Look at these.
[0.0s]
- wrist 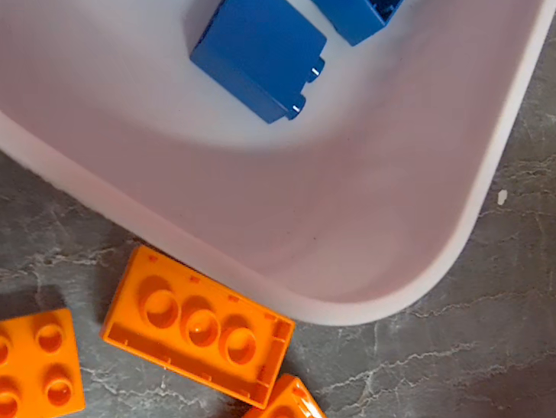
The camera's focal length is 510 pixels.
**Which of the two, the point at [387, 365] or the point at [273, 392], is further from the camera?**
the point at [387, 365]

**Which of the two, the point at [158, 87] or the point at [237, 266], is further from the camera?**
the point at [158, 87]

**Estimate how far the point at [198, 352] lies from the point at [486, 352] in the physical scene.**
147 mm

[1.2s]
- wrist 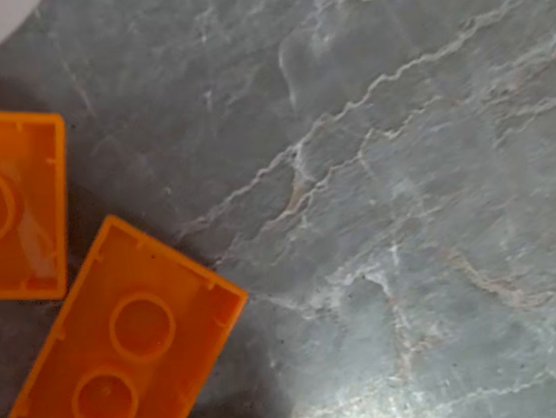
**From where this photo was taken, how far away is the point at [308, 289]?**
123 mm

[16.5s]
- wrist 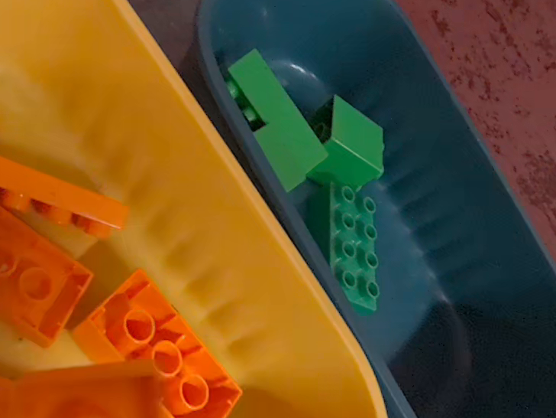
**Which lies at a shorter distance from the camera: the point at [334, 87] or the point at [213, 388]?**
the point at [213, 388]

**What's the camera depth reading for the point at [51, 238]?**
200 mm

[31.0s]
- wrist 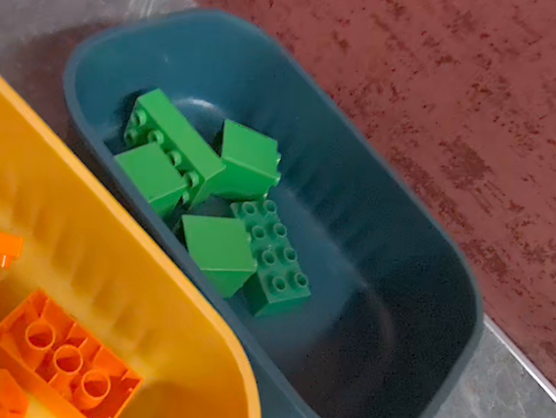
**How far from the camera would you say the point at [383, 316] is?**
352 mm

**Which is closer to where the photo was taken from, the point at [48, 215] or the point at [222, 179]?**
the point at [48, 215]

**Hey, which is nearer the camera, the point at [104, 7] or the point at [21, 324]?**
the point at [21, 324]

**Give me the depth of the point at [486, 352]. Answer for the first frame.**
254 mm

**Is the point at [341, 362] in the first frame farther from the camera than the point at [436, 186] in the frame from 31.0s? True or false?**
false

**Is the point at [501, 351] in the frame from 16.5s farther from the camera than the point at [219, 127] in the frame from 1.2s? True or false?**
true

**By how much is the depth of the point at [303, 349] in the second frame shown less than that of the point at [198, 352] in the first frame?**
51 mm

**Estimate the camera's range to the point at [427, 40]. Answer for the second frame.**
129 mm

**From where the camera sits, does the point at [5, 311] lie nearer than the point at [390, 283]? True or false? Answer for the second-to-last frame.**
true

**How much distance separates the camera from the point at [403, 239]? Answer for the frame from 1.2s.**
130 mm

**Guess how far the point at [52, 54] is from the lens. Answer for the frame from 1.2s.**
103 mm

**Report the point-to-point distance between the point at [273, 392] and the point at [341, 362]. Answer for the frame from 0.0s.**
39 mm

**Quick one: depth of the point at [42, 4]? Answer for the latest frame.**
358 mm

